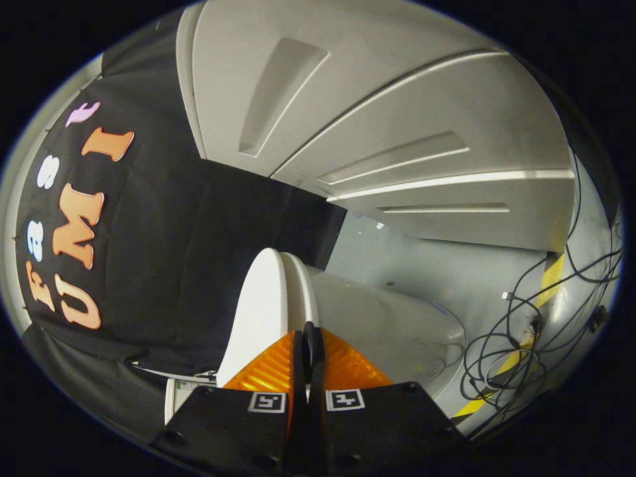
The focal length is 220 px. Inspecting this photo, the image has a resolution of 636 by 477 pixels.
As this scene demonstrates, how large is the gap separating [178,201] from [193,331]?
792 mm

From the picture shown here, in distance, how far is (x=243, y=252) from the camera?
3.235 feet

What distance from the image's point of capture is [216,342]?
102.1 centimetres

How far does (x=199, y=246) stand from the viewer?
2.907 feet

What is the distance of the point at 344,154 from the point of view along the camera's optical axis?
0.22m

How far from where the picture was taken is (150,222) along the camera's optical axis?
75.6 cm

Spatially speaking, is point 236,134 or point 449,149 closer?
point 449,149

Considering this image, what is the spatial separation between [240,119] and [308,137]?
78 millimetres

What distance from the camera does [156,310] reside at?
0.83 m

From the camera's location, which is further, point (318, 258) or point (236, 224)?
point (318, 258)

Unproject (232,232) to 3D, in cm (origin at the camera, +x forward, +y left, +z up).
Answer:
(94.4, 39.0, 3.6)

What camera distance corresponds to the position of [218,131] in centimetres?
22.6

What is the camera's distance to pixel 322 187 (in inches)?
14.43

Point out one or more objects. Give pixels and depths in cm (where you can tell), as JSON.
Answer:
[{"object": "booth wall", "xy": [176, 251], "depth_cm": 83.7}, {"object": "cables", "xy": [514, 344]}, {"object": "toilet lid", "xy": [259, 311]}]

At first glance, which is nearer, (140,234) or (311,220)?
(140,234)

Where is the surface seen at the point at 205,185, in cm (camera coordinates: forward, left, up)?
(84.2, 49.4, 27.2)

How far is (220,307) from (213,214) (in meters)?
0.54

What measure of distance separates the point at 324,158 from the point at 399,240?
509mm
